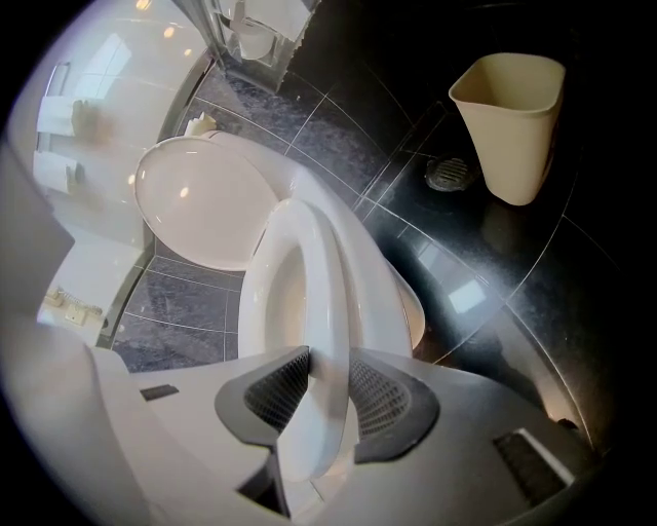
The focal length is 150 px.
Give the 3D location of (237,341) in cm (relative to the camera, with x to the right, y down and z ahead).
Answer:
(-36.9, 29.4, 53.8)

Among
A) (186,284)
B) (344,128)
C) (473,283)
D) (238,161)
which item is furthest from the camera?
(186,284)

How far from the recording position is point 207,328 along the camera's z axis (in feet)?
1.622

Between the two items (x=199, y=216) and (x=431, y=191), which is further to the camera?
(x=431, y=191)

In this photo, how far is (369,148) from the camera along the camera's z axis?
568 mm

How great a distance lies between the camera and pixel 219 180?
29.8 cm

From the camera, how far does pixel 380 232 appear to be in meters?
0.601

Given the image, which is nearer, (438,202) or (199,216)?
(199,216)

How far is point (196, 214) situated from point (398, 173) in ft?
2.483

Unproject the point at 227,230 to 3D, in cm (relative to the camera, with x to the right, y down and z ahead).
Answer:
(-28.0, -10.4, 37.5)

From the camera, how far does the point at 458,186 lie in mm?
382

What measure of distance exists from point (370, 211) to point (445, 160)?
0.369 meters

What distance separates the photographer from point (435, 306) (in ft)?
1.275

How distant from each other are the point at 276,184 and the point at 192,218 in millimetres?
257

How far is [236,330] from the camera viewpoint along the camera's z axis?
0.571 m

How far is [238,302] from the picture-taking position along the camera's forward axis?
26.65 inches

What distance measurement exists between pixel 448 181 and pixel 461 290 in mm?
365

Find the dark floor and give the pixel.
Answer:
[575,288]
